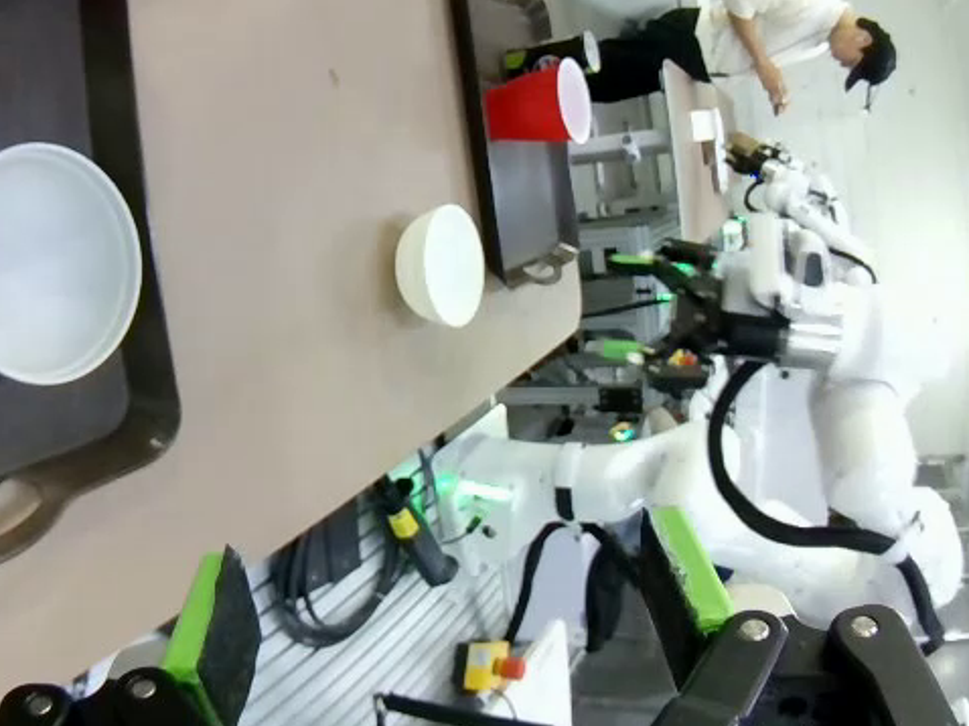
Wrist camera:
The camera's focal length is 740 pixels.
**Question:** Let's figure out how wide the red plastic cup @ <542, 104> is.
**Answer:** About 7.9 cm

**Question:** From this vantage point, how far off is the white bowl @ <37, 266>?
**Answer:** About 36.1 cm

**Question:** What's the distance to the red plastic cup @ <542, 104> from the camera position?
**Answer:** About 80.0 cm

